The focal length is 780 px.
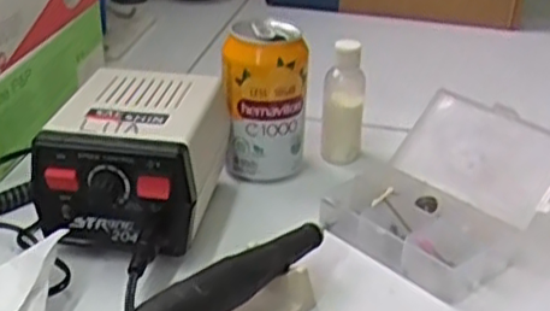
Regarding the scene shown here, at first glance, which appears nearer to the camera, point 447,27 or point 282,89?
point 282,89

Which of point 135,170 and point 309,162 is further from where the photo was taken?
point 309,162

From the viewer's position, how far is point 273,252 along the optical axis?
44.6 cm

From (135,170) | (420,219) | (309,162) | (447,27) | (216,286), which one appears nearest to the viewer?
(216,286)

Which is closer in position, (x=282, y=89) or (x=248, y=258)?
(x=248, y=258)

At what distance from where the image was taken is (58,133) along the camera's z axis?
469mm

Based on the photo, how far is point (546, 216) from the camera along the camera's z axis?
1.668 feet

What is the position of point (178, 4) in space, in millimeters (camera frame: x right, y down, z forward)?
(-123, -193, 1002)

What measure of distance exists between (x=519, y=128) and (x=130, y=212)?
0.872ft

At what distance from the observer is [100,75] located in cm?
55.7

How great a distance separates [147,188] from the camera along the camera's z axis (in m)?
0.469

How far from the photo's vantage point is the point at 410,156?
1.947ft

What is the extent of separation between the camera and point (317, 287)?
0.482 meters

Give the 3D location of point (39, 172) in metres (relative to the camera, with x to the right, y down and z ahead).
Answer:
(-0.145, 0.011, 0.477)

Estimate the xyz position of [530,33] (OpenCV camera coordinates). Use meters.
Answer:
(0.269, -0.129, 0.834)

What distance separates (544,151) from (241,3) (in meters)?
0.569

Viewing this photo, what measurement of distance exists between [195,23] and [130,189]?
1.829 feet

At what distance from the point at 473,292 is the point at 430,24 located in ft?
1.530

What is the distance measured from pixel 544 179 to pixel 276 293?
0.657 feet

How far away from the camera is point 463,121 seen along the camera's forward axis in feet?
1.905

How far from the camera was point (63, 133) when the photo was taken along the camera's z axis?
470 millimetres

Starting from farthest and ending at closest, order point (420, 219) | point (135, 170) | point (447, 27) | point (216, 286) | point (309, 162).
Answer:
point (447, 27) → point (309, 162) → point (420, 219) → point (135, 170) → point (216, 286)

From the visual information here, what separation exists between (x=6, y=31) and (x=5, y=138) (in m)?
0.079
